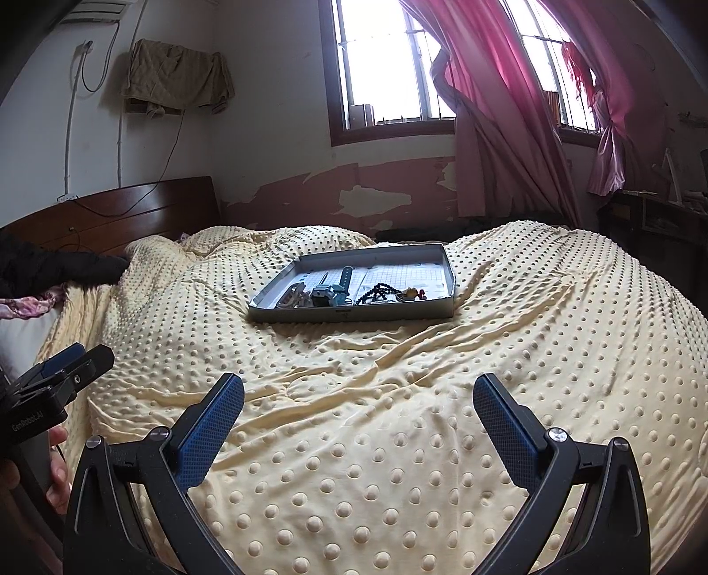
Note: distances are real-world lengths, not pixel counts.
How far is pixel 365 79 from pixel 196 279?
1.403 m

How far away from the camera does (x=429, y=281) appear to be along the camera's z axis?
1.608 feet

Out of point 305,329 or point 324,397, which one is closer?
point 324,397

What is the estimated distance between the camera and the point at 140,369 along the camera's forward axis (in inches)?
11.38

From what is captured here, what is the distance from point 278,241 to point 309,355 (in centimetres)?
58.6

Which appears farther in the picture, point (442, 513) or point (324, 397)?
point (324, 397)

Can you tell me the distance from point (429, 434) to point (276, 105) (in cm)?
171.6

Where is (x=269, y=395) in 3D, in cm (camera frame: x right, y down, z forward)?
(-9.0, 10.1, 26.1)

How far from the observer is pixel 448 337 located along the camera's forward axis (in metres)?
0.322

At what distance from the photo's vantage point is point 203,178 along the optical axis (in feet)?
4.647

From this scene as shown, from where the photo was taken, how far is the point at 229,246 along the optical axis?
0.805 meters

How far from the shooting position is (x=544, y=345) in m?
0.261

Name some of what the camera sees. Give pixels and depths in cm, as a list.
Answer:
- yellow dotted blanket (398, 442): 18.8 cm

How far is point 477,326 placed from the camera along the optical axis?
1.101ft

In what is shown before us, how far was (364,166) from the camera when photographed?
1.272 meters

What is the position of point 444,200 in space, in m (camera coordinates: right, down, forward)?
(0.433, -0.479, 1.213)

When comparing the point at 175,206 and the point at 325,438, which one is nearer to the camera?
the point at 325,438

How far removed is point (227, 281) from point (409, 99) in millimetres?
1330
